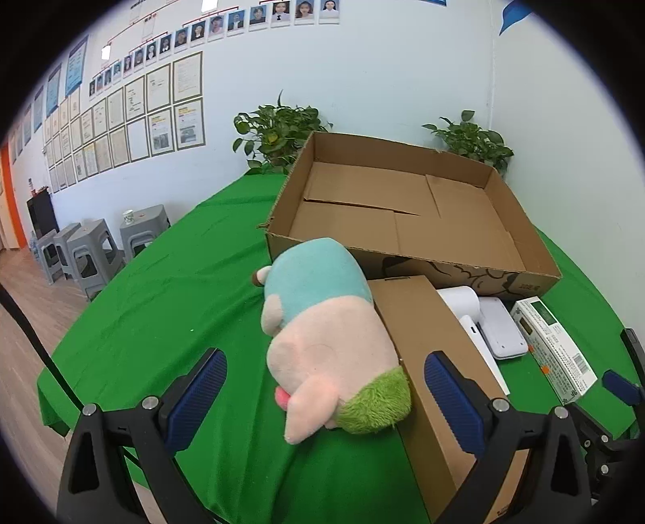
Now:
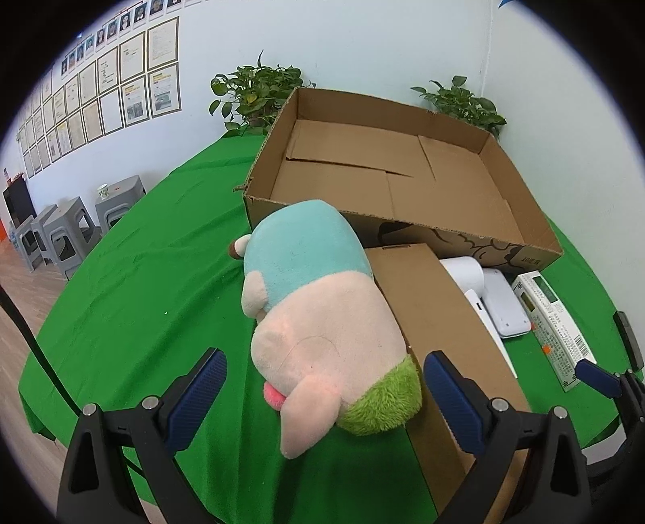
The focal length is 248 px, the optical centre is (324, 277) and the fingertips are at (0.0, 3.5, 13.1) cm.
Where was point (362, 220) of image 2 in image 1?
[367, 255]
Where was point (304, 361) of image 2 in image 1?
[309, 364]
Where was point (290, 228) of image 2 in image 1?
[304, 260]
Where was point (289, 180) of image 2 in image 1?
[305, 219]
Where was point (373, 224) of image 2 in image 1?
[376, 258]
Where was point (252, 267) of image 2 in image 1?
[271, 291]
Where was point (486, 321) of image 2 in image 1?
[478, 343]
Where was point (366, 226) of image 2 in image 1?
[371, 260]
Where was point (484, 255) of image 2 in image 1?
[482, 284]
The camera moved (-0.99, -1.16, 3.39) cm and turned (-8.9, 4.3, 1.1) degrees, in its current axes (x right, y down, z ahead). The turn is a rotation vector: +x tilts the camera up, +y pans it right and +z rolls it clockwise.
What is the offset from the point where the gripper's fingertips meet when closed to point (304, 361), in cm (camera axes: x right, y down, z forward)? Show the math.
Same point in image 1: (309, 364)
Lens distortion: small
Without the rotation = (309, 364) rotated by (8.9, -4.3, -1.1) degrees = (292, 324)
Shift in y = 324 - 361 = -37 px
Pixels from centre = 324 - 277 = 47 px
Depth = (focal length * move down - pixels from centre * move ahead) / shift = (248 * (-1.16) - 47 * 3.39) / (-37) = (-287.68 - 159.33) / (-37) = -447.01 / (-37) = 12.1 cm
Right of the camera ~ -1.0 cm
Down from the camera ~ 4.3 cm
From the fingertips = (right, down, depth) - fingertips = (-1.0, 4.3, 12.1) - (0.0, 3.5, 13.1) = (-1.0, 0.8, -1.0) cm
Between the fingers? yes
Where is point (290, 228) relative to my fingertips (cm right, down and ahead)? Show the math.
Same point in image 1: (304, 260)
Lens distortion: small
Without the rotation = (304, 260) rotated by (8.9, -4.3, -1.1) degrees = (284, 221)
Shift in y = 221 - 228 = -7 px, too small to triangulate
Estimated depth ~ 15.4 cm
Right of the camera = (x - centre x) * depth / focal length = (290 - 324) * 15.4 / 248 = -2.1 cm
Down from the camera = (y - centre y) * depth / focal length = (228 - 277) * 15.4 / 248 = -3.0 cm
From the fingertips = (right, down, depth) - fingertips = (-2.1, -3.0, 15.4) - (0.0, 3.5, 13.1) = (-2.1, -6.5, 2.3) cm
Between the fingers? no
